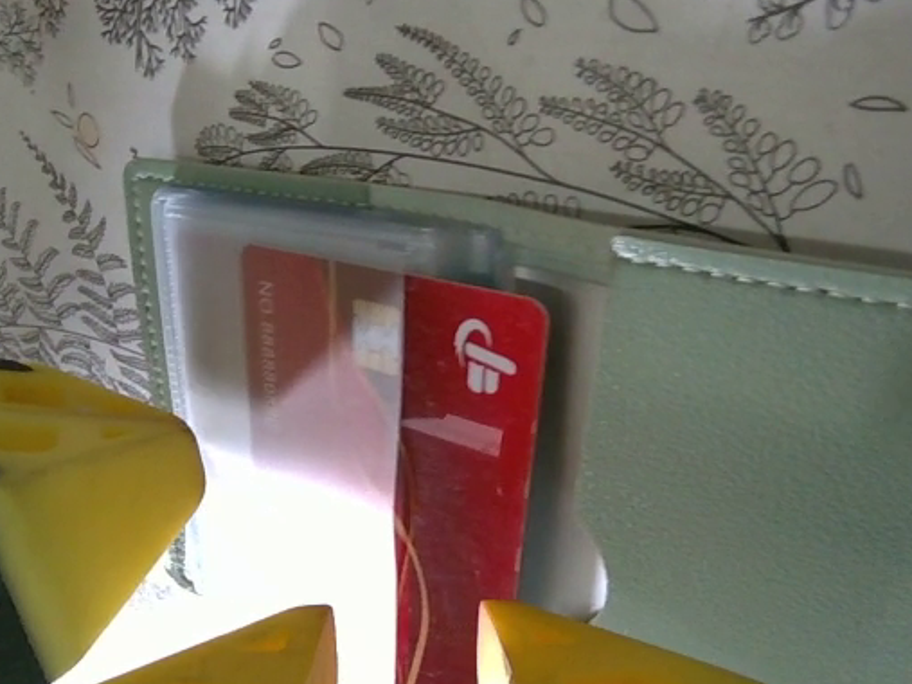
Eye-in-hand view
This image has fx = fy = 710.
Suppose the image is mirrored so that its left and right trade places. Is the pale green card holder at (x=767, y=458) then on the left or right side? left
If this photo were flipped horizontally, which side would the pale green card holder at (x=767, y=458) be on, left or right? left
